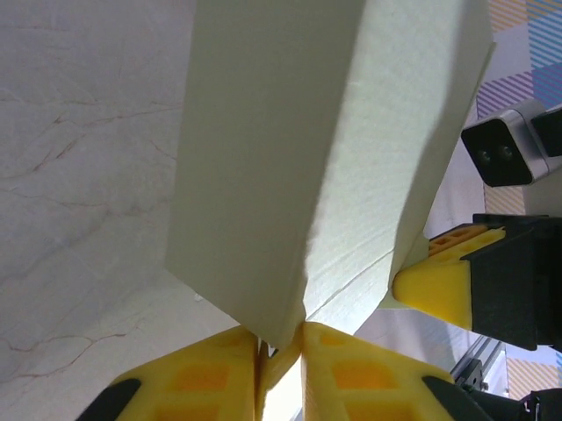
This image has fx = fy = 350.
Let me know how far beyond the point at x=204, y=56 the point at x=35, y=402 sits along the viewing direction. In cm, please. The depth of the point at x=35, y=402 minus the depth of the point at x=204, y=56 comes out to 2.9 cm.
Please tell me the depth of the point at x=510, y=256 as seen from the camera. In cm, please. The z-distance from the camera to the point at x=510, y=256 is 16.4 cm.
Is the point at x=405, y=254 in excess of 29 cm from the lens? No
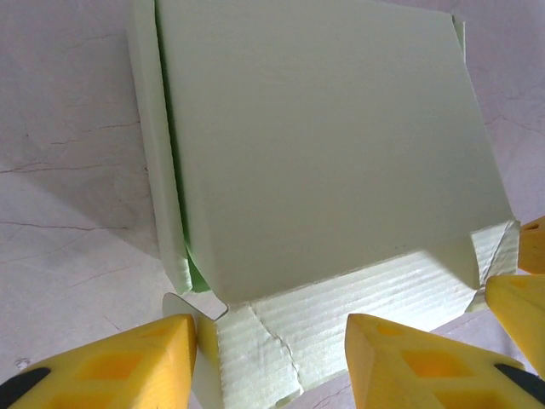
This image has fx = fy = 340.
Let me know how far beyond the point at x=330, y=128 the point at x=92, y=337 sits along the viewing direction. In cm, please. The depth of the point at x=92, y=337 minus the depth of the point at x=330, y=128 comes out to 2.8 cm.
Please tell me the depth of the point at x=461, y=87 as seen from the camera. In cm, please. The z-distance from the camera to the point at x=461, y=87 is 14.2 cm.
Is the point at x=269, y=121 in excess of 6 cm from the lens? Yes
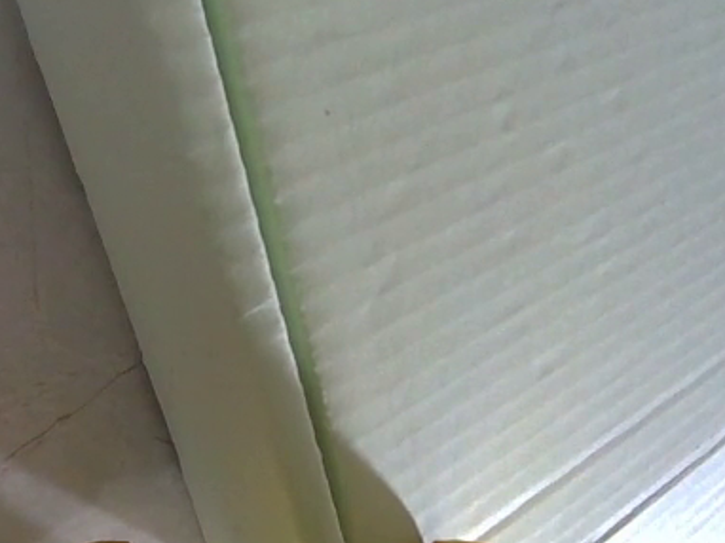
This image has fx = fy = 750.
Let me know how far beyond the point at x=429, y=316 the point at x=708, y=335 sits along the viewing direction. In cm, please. The depth of the point at x=708, y=335 minus the depth of the point at x=429, y=316 comes out to 4.0 cm.
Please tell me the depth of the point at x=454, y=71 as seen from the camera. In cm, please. The z-distance from the camera to the point at x=454, y=71 is 8.1 cm.
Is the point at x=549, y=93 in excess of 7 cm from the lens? Yes
